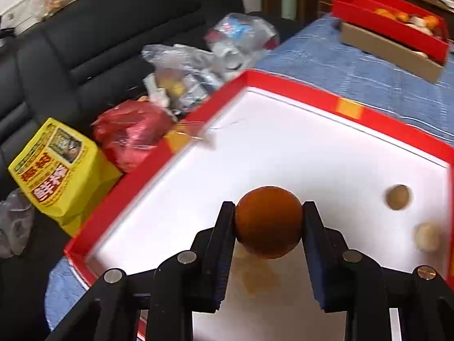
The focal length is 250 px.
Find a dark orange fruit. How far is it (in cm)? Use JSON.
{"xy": [267, 222], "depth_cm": 10.4}
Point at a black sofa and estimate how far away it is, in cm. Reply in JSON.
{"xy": [59, 61], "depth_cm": 62.2}
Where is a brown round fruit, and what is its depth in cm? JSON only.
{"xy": [398, 198], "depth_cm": 18.0}
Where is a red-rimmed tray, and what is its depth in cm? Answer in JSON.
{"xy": [350, 107], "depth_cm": 25.3}
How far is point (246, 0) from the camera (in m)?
1.382
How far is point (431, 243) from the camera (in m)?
0.156
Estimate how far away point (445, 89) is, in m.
0.344
